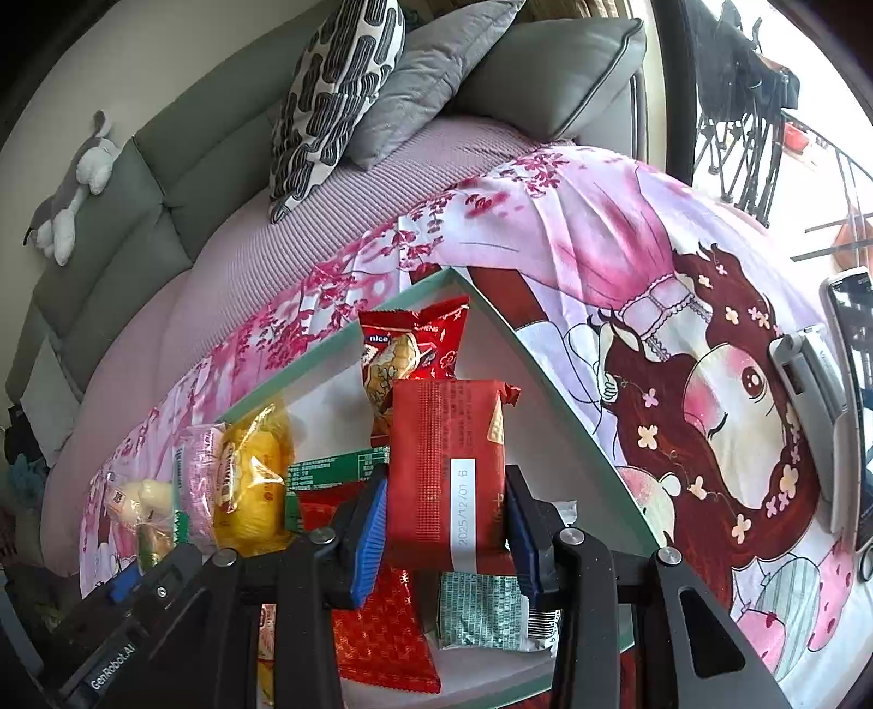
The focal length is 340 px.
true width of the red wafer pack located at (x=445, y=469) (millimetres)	38
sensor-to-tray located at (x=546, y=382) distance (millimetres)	159
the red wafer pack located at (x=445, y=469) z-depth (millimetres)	107
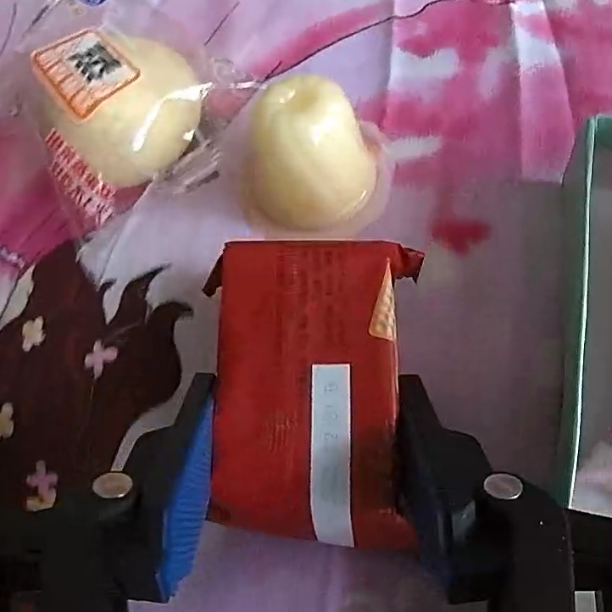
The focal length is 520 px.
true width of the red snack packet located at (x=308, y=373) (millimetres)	39
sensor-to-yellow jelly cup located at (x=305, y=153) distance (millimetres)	128
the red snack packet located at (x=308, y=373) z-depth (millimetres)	108
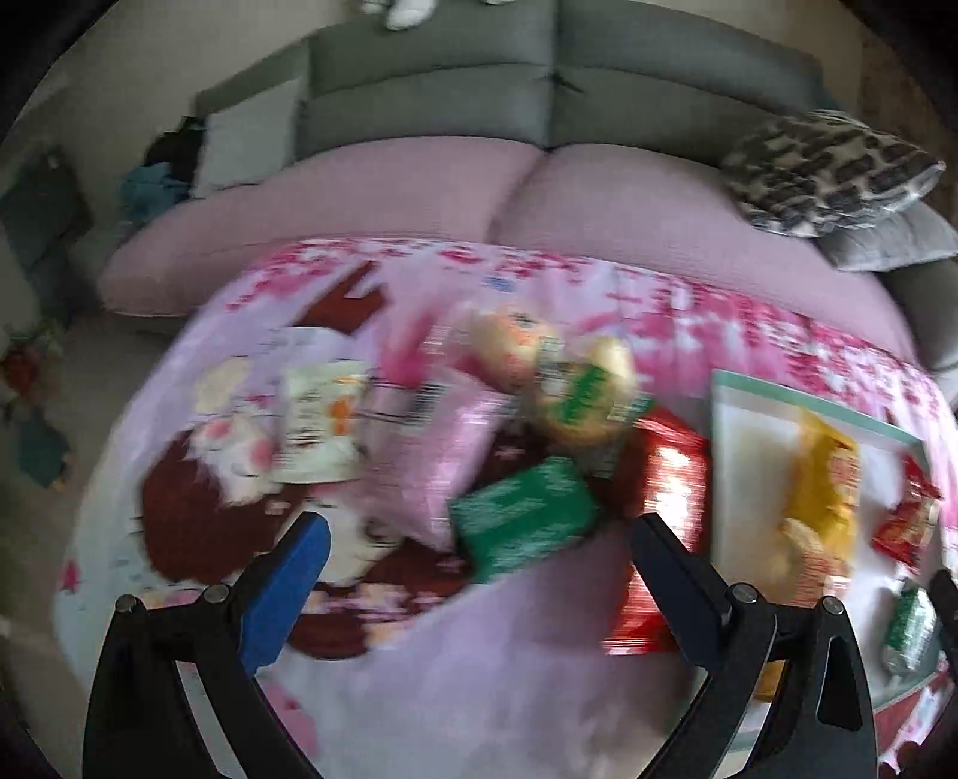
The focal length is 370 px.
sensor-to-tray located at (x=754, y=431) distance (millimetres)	208
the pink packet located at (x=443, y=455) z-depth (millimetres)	188
